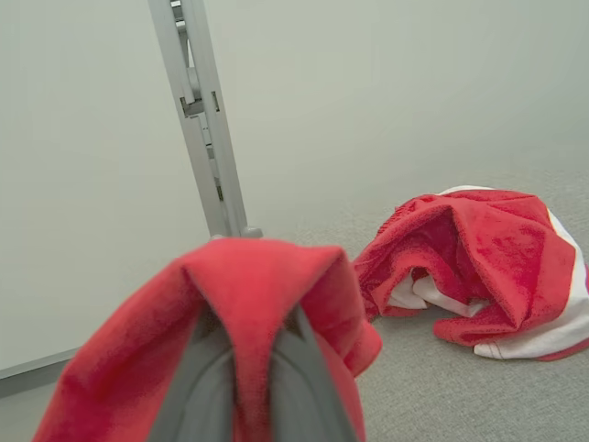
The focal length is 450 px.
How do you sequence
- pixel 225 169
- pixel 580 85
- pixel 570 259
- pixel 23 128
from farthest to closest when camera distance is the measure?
pixel 580 85, pixel 225 169, pixel 23 128, pixel 570 259

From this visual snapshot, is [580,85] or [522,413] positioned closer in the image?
[522,413]

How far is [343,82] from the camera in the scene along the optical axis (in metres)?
0.836

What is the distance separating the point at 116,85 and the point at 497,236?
24.66 inches

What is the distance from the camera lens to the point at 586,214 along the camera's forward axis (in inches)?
18.04

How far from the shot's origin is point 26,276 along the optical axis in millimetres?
771

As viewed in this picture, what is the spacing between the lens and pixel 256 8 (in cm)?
74.6

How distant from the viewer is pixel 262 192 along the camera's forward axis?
0.861 meters

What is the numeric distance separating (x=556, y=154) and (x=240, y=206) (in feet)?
1.643

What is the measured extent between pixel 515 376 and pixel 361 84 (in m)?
0.644

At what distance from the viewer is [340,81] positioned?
832 mm

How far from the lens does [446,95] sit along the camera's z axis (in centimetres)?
90.8

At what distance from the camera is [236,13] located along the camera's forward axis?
0.738 metres

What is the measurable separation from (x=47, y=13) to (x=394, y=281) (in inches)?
25.84

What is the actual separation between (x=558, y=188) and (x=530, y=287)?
25.2 cm

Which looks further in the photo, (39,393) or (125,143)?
(39,393)

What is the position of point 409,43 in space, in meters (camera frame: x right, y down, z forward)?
(0.204, -0.319, 0.849)

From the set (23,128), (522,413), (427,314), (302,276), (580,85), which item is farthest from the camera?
(580,85)

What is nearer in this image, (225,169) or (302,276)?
(302,276)

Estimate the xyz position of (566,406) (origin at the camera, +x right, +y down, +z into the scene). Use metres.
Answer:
(0.159, 0.110, 0.280)

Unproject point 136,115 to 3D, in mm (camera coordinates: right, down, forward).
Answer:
(-268, -181, 742)

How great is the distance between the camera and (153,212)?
2.648ft

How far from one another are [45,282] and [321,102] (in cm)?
61.2
